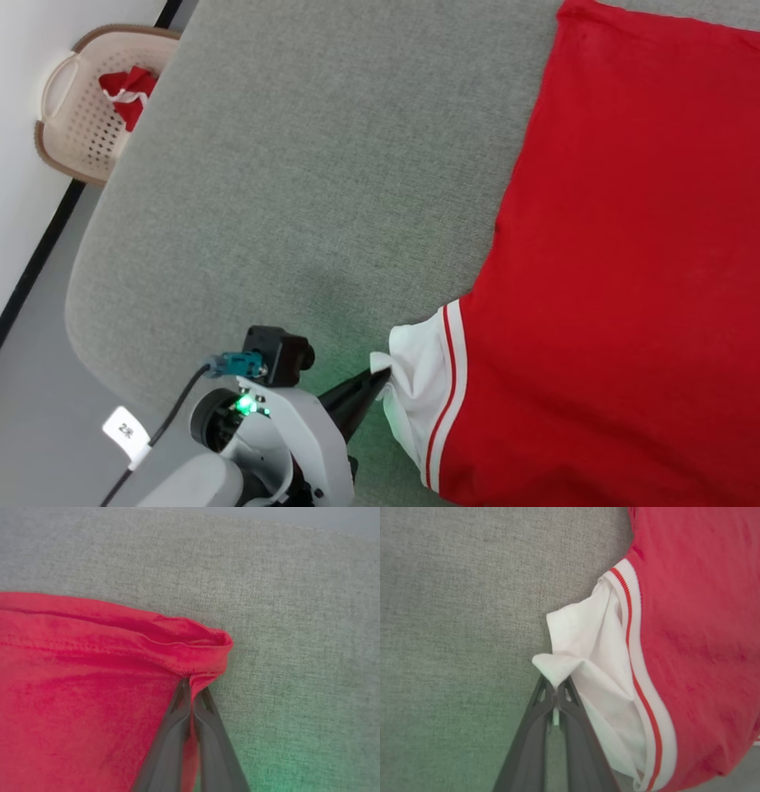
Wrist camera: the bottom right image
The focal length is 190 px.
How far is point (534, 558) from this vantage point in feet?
0.370

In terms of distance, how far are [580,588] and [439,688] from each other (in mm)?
97

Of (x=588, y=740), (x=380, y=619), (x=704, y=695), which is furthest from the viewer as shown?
(x=704, y=695)

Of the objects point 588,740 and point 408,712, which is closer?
point 588,740

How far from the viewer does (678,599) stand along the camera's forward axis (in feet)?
0.437

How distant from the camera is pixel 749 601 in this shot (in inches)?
6.47

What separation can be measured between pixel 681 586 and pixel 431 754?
0.187 m

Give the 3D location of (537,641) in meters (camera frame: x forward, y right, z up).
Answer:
(0.112, -0.019, 0.005)

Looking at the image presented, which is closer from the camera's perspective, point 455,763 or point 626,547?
point 455,763

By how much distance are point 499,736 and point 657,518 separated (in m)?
0.173

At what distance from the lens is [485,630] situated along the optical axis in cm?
10.3

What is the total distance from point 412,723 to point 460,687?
0.093 ft

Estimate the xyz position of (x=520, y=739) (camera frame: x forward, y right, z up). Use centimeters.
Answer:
(6.1, -1.5, -2.8)

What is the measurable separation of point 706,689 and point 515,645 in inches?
5.11

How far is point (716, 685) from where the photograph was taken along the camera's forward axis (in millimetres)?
141

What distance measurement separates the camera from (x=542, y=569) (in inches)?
4.49

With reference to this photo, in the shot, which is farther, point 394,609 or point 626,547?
point 626,547

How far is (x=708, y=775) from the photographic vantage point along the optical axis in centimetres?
12.8

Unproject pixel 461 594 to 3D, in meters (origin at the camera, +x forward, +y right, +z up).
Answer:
(0.099, -0.057, 0.029)

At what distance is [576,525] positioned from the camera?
12.4 centimetres

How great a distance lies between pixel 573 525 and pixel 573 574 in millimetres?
34

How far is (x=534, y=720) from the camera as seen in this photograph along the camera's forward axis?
0.222 feet

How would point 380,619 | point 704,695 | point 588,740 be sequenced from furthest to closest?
point 704,695, point 380,619, point 588,740
